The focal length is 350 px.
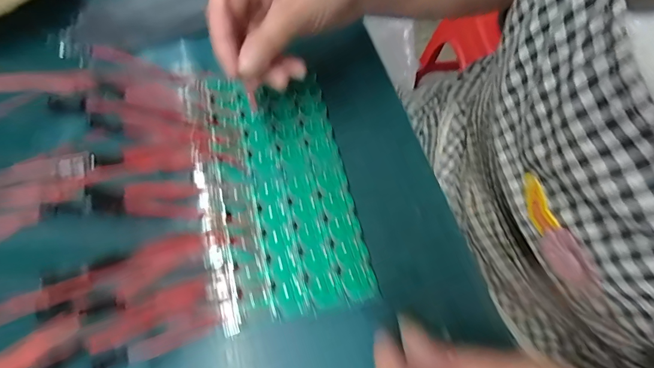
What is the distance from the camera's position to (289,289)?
0.229 m

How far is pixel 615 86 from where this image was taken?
0.141 metres

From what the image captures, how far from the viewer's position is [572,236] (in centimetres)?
18.8

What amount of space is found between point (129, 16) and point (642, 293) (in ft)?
1.367

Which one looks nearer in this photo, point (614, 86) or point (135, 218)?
point (614, 86)

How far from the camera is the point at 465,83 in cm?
39.1

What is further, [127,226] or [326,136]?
[326,136]

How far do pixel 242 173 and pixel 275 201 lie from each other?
0.033 metres

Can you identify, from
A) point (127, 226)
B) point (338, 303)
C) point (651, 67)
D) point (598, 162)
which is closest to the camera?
point (651, 67)

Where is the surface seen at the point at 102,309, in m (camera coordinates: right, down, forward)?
(-0.109, 0.061, 0.170)

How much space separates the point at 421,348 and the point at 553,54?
6.34 inches

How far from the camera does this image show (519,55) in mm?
205

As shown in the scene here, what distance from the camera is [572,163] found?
0.170m

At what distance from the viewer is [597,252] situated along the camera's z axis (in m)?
0.175

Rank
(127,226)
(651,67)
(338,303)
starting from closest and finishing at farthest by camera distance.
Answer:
(651,67)
(127,226)
(338,303)

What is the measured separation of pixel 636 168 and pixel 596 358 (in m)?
0.210

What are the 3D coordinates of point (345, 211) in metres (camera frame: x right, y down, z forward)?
(0.013, 0.020, 0.251)

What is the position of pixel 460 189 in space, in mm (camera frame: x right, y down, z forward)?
(122, 5, 320)

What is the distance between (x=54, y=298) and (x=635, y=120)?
0.867ft

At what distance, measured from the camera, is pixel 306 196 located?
0.832ft

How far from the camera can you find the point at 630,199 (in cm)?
14.8

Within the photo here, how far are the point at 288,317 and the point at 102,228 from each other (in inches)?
4.71
